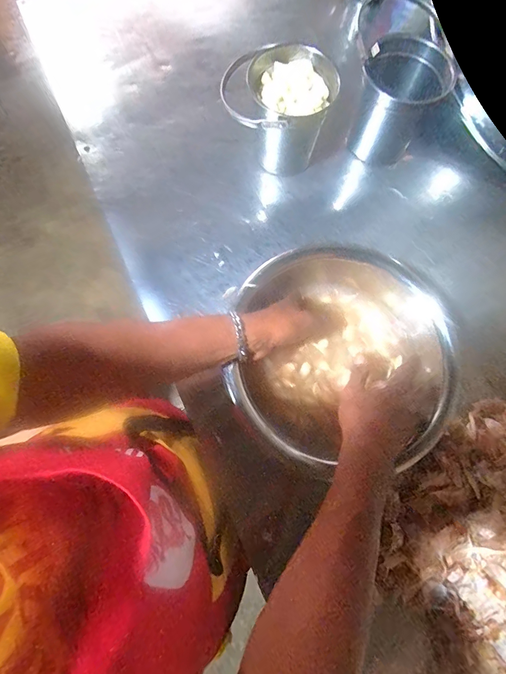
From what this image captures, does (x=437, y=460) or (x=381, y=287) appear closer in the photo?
(x=437, y=460)

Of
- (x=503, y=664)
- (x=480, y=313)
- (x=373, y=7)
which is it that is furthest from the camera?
(x=373, y=7)

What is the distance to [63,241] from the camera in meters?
1.45

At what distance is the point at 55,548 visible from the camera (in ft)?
0.63

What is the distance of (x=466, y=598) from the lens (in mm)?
421

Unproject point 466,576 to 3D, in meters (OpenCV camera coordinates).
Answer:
(0.263, 0.294, 0.427)

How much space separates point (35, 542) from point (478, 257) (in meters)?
0.69

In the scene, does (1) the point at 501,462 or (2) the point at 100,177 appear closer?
(1) the point at 501,462

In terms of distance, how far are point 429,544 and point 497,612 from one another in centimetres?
10.4

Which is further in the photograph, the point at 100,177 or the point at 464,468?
the point at 100,177

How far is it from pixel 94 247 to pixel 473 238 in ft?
4.52

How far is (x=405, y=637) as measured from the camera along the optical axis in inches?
16.75

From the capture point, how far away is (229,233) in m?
0.59

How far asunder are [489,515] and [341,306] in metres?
0.33

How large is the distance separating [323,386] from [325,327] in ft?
0.28

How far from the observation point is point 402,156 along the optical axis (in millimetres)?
615

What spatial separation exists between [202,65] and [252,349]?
59.8 centimetres

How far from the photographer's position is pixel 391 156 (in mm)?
614

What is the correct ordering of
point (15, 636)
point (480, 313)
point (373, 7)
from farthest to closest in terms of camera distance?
1. point (373, 7)
2. point (480, 313)
3. point (15, 636)

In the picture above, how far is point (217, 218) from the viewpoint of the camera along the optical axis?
59.4 cm

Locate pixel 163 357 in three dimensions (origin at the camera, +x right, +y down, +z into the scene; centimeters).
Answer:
(-8.8, 2.0, 34.2)

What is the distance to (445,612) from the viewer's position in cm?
43.0

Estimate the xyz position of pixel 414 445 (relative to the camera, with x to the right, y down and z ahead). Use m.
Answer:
(0.189, 0.127, 0.407)
